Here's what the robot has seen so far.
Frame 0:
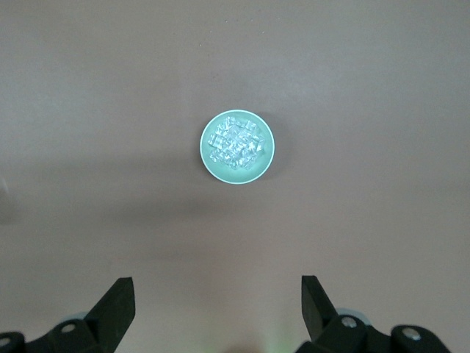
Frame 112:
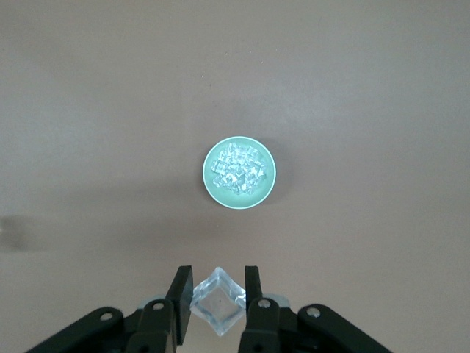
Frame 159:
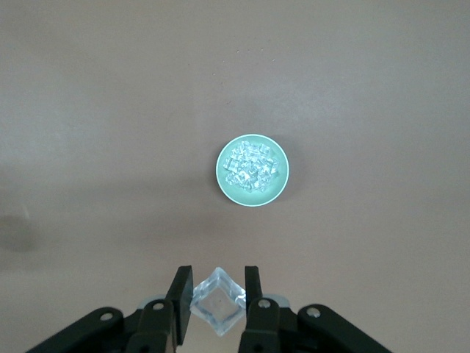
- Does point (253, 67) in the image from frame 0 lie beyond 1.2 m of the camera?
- no
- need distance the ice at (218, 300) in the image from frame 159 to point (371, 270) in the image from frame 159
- 0.525 m
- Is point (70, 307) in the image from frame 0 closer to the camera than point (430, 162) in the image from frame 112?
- no
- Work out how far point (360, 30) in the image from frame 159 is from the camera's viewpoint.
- 0.531 m
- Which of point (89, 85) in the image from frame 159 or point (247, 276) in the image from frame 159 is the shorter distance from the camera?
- point (247, 276) in the image from frame 159
